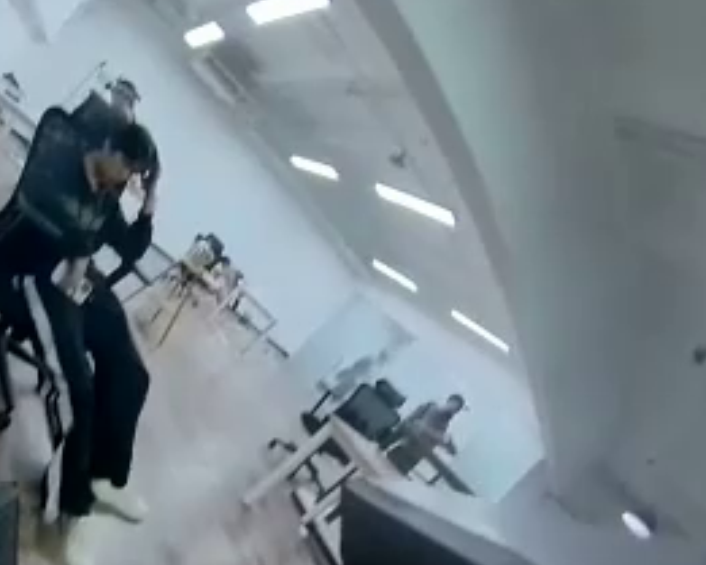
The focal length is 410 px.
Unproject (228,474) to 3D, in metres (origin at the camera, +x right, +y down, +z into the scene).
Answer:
(-0.723, 1.249, 2.411)

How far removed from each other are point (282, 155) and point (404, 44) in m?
4.064

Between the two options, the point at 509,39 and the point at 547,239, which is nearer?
the point at 509,39

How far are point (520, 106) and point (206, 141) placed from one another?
4.030m

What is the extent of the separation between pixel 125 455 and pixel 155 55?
513.4 centimetres

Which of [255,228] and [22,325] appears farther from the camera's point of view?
[255,228]

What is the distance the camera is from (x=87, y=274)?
3.975ft

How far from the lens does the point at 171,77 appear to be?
4660 millimetres

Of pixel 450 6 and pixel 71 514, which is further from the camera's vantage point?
pixel 450 6

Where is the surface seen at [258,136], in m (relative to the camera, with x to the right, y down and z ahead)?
(-1.179, -1.995, 5.325)

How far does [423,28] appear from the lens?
1.652 metres

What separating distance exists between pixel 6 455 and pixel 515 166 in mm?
2777

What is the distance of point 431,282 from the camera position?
578.7 cm

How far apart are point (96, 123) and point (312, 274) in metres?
4.859

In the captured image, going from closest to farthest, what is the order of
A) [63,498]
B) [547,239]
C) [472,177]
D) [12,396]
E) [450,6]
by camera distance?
[63,498] < [12,396] < [450,6] < [472,177] < [547,239]

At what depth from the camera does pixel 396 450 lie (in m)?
3.089

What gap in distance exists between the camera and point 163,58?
14.977 ft

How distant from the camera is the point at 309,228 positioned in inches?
235.47

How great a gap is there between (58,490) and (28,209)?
0.902m

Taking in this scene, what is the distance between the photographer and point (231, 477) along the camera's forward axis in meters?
2.416

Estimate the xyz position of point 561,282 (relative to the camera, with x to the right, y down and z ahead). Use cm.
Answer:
(164.4, -0.3, 337.6)

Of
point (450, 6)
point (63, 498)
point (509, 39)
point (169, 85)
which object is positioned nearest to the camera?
point (63, 498)

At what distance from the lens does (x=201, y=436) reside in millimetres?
2524
